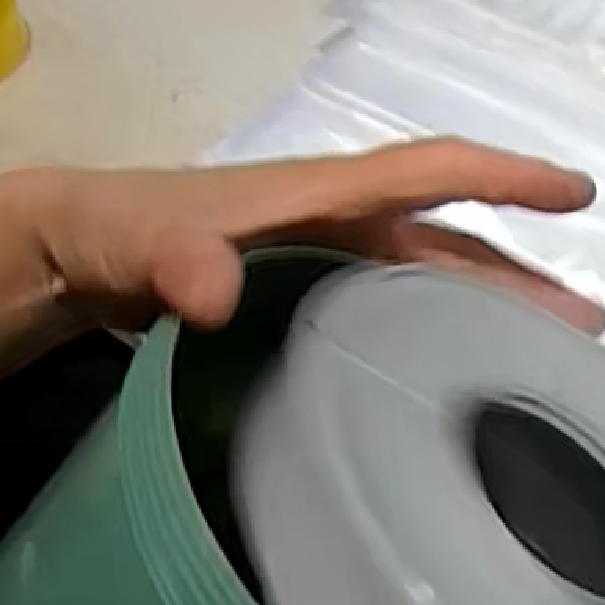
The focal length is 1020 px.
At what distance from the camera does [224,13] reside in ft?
2.799

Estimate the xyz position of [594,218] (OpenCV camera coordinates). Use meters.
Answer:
(0.178, -0.051, 0.610)

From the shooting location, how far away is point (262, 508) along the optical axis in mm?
228

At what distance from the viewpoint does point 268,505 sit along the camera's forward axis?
228 millimetres

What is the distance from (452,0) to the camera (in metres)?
0.746

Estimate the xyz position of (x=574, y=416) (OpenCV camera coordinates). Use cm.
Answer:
(7.8, 3.2, 29.1)

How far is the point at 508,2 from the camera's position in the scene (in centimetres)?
73.0

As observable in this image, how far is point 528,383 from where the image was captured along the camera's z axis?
28.9 cm

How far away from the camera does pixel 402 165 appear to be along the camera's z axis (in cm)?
30.8

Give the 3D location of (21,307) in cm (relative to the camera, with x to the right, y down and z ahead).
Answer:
(-9.4, 0.1, 34.7)

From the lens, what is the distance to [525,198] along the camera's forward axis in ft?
1.002

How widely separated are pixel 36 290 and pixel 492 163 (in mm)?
155

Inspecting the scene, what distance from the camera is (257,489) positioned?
230mm
